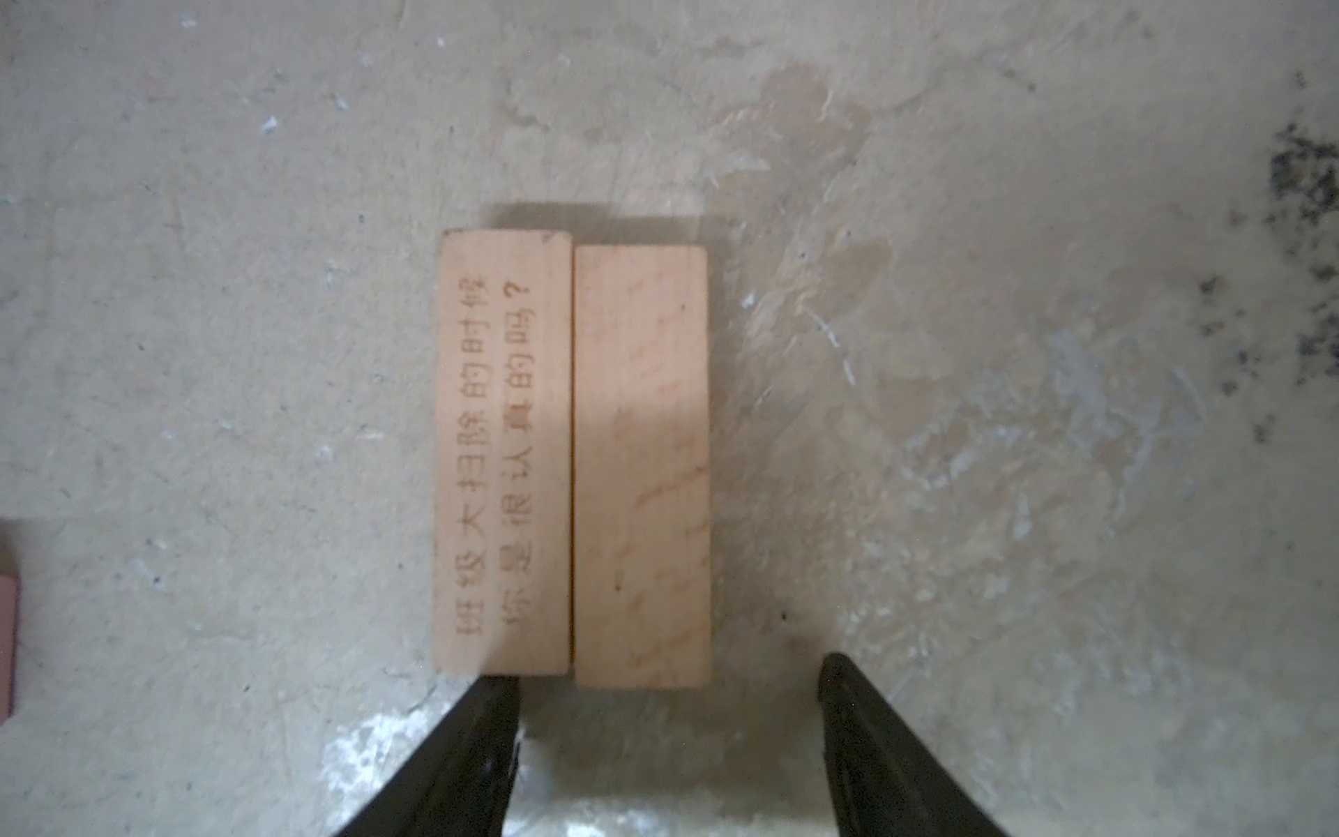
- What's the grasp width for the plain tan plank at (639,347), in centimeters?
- 2.5cm
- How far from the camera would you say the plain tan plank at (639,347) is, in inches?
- 3.4in
